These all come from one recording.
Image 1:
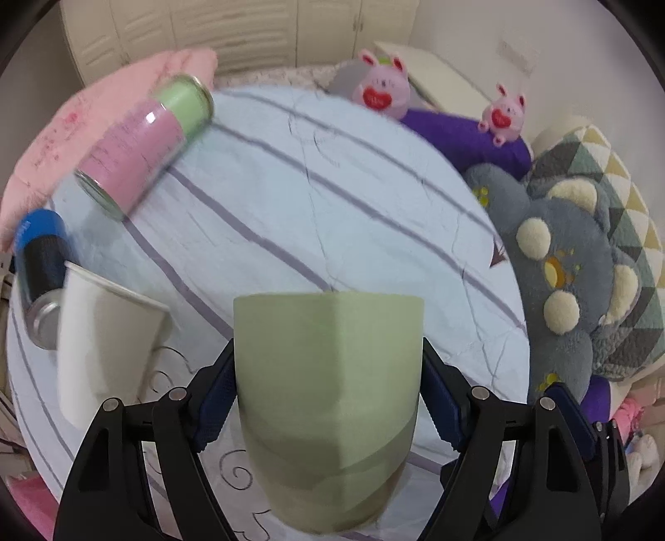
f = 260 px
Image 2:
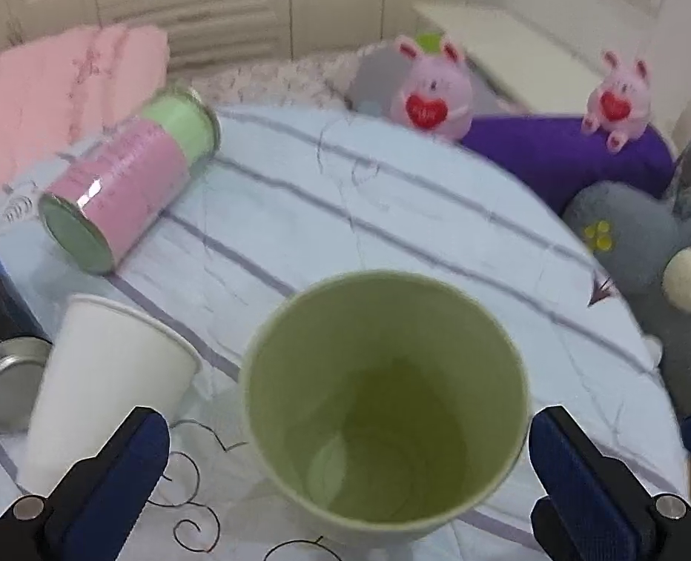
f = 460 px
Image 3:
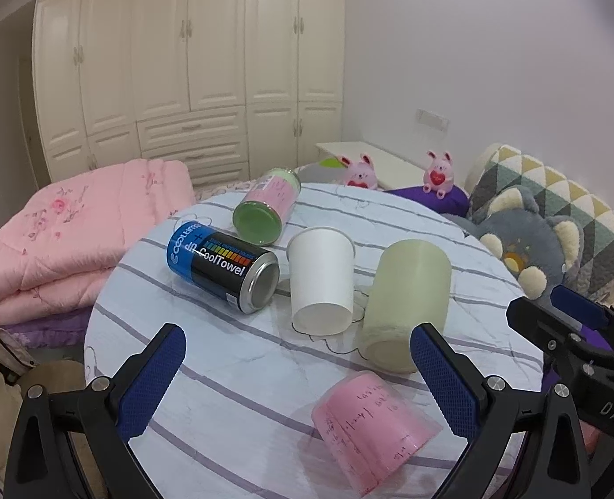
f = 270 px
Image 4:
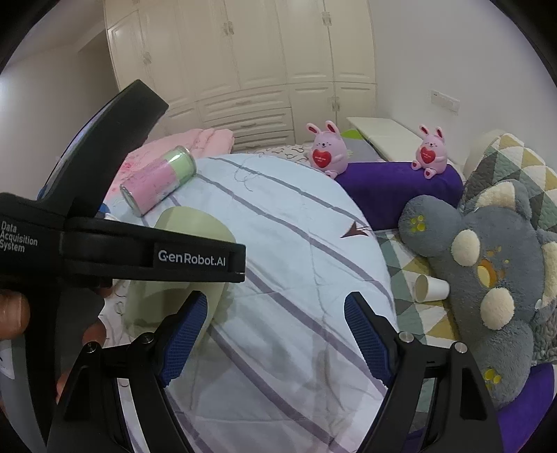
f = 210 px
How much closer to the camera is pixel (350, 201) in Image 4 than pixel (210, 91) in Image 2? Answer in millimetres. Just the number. 1029
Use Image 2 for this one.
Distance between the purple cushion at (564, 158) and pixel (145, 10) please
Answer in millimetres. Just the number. 1657
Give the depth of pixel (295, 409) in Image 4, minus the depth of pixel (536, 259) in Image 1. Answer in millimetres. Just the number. -321
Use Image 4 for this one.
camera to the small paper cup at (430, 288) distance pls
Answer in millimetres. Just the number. 418
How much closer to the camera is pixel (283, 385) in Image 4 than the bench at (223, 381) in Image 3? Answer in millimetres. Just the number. 74
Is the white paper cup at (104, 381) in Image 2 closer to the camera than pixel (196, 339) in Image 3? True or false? true
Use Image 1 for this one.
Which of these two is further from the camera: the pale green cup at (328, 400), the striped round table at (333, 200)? striped round table
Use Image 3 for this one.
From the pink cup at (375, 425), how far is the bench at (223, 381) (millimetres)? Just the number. 129
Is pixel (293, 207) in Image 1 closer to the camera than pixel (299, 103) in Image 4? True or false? true
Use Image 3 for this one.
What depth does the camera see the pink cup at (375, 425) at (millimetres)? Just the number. 123
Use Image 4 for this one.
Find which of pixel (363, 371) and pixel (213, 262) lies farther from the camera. pixel (363, 371)
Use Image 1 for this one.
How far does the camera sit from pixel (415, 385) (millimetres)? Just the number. 87
